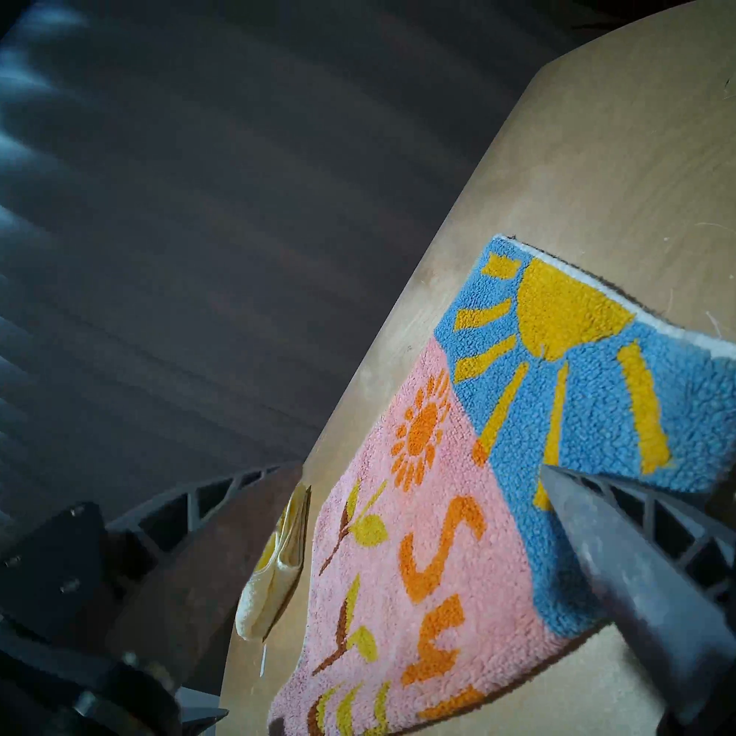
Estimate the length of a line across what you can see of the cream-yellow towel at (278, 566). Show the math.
Physical size ≈ 19.9 cm
Edges: (243, 637), (307, 509)
Size in the image = sqrt((307 - 243)^2 + (637 - 509)^2) = 143 px
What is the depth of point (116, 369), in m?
1.115
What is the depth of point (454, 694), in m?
0.129
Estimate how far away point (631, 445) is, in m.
0.119
